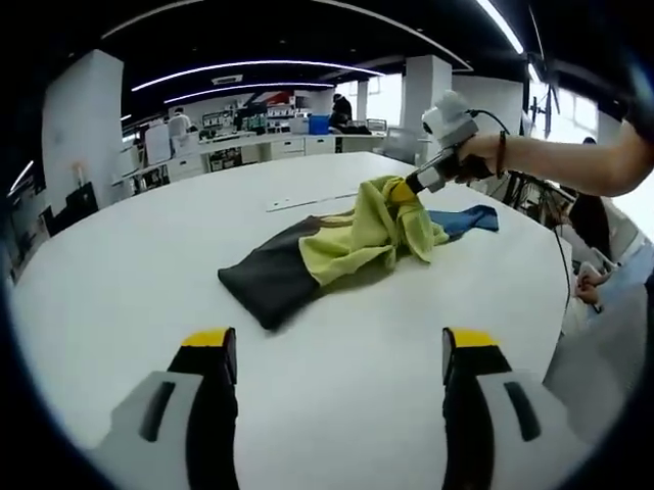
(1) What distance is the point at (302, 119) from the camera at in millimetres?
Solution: 2441 mm.
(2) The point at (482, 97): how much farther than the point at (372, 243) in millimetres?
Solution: 2742 mm.
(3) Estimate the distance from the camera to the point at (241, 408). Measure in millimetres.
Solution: 135 mm.
